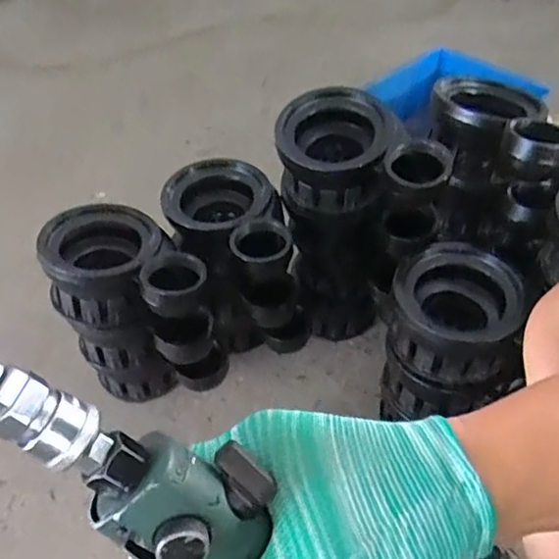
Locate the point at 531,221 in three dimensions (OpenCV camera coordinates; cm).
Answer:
(30.3, -7.0, 70.4)

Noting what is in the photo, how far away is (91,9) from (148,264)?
1370 mm

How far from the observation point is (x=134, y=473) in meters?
0.204

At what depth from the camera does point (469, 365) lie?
624 mm

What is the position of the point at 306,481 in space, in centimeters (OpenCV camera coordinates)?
(1.0, 7.7, 22.4)

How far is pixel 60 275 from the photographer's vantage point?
0.670 m

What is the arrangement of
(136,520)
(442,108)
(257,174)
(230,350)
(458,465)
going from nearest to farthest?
(136,520) → (458,465) → (442,108) → (257,174) → (230,350)

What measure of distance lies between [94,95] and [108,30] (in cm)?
22.7

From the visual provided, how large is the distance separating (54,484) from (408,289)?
1.718 feet

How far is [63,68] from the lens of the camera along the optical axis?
6.107ft

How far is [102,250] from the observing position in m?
0.774

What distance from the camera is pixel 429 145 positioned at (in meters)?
0.668

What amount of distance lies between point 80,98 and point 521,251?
1.635m

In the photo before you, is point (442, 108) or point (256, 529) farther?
point (442, 108)

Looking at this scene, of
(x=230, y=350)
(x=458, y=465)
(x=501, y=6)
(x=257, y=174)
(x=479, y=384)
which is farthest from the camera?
(x=501, y=6)

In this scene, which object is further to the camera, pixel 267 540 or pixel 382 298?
pixel 382 298

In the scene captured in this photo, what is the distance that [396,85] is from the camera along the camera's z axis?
1203mm

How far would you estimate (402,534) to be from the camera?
0.698 ft

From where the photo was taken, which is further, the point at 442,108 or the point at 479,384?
the point at 442,108

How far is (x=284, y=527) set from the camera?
22.0 cm

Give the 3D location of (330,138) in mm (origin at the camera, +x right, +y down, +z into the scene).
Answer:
(68, -188, 782)

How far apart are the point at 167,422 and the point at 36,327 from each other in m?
0.276

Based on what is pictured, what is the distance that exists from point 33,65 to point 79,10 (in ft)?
0.810
